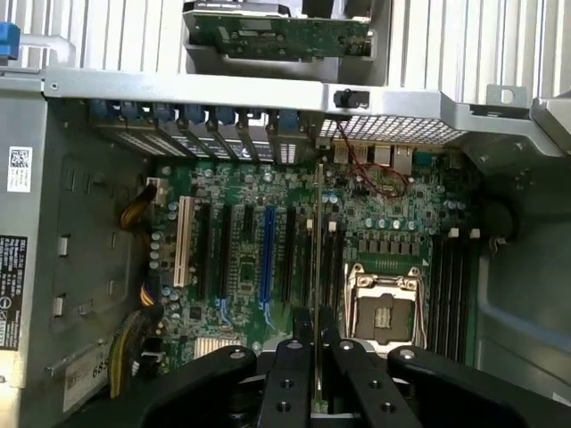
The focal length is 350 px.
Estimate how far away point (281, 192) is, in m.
0.345
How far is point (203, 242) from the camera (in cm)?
33.8
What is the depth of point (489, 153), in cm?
26.6
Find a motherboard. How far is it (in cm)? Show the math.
Pixel: (244, 223)
Opposite edges: (149, 266), (432, 256)
Size in pixels = √((432 - 149)² + (266 - 256)²) = 283 px
Actual size ≈ 27.4 cm
Distance = focal length × actual size / size in pixels = 350 × 27.4 / 283 = 33.9 cm
